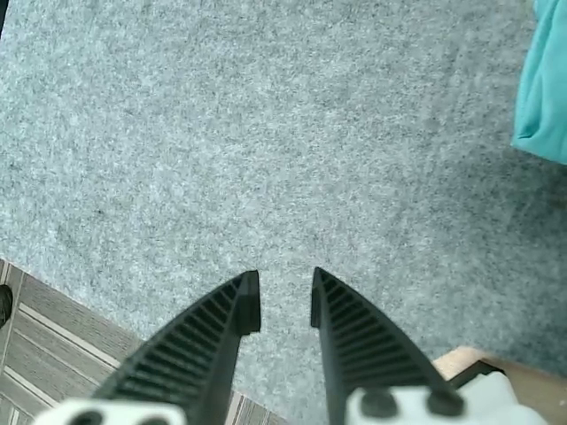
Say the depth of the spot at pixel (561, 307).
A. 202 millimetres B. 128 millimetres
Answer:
A.
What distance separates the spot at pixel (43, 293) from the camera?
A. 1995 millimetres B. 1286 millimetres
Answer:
B.
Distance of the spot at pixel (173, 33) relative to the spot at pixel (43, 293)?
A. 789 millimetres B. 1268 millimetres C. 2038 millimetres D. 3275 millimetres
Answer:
B.
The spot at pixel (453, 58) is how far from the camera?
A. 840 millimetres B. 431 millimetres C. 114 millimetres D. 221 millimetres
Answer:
D.
